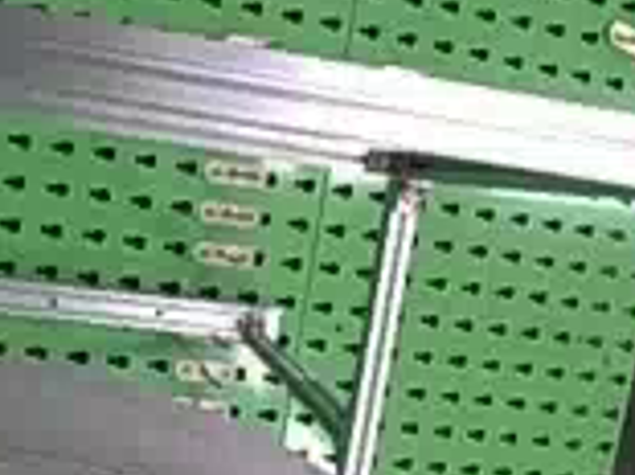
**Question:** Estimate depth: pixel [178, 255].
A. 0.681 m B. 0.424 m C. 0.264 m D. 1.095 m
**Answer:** D.

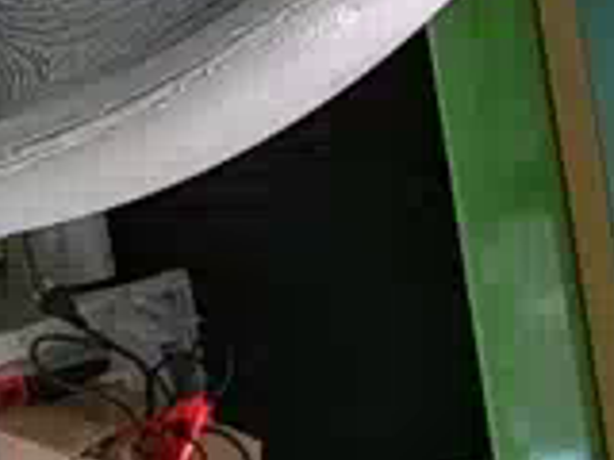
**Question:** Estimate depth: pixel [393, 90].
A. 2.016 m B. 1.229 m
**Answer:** B.

